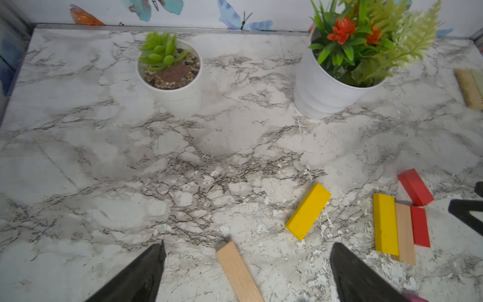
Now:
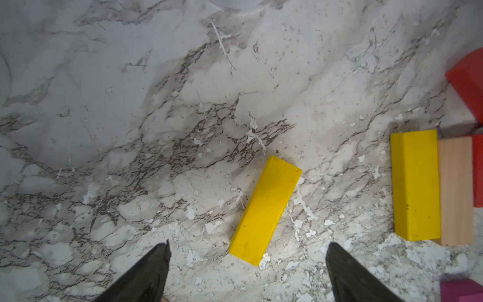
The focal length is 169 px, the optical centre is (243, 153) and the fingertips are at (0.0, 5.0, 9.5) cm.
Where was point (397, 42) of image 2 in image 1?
[376, 154]
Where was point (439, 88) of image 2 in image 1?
[394, 181]
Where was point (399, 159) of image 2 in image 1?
[377, 206]
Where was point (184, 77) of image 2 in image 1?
[280, 135]
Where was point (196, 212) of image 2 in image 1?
[270, 201]
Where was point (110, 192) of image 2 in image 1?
[227, 174]
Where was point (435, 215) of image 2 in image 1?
[395, 241]
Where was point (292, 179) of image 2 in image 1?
[326, 197]
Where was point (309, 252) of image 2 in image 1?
[328, 246]
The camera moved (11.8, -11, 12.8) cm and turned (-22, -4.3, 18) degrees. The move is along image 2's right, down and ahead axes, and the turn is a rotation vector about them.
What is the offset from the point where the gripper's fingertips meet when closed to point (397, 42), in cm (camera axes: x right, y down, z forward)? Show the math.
Match in image 1: (376, 154)
Lens distortion: small, but non-square pixels can throw off triangulation
Depth by eye ≈ 15.8 cm
Right of the camera ≈ 14.4 cm
Down from the camera ≈ -9.8 cm
From the fingertips = (right, down, depth) − fingertips = (14.4, -9.8, 15.8) − (0.0, 5.0, 9.5) = (14.4, -14.8, 6.3) cm
Between the fingers? no
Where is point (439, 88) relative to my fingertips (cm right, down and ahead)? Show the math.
Match in image 1: (394, 181)
Lens distortion: small, but non-square pixels can throw off triangulation
Depth by eye ≈ 16.0 cm
Right of the camera ≈ 18.6 cm
Down from the camera ≈ -5.8 cm
From the fingertips = (right, down, depth) − fingertips = (18.6, -5.8, 16.0) − (0.0, 5.0, 9.5) = (18.6, -10.8, 6.5) cm
Between the fingers? no
